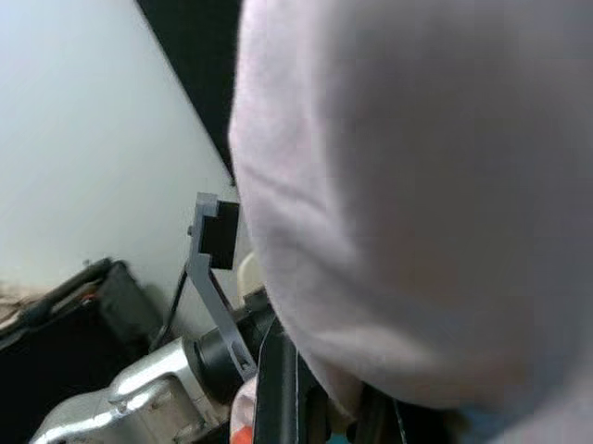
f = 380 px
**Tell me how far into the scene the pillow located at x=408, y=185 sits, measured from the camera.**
Its depth is about 71 mm.

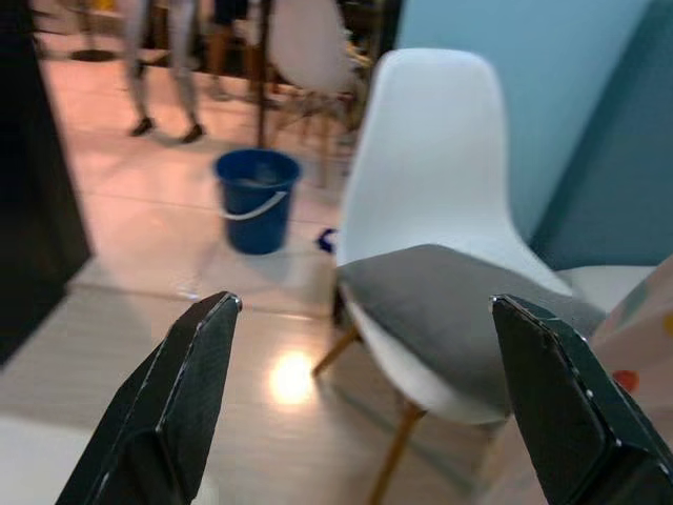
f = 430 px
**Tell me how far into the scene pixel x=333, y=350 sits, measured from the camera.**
Its depth is about 994 mm.

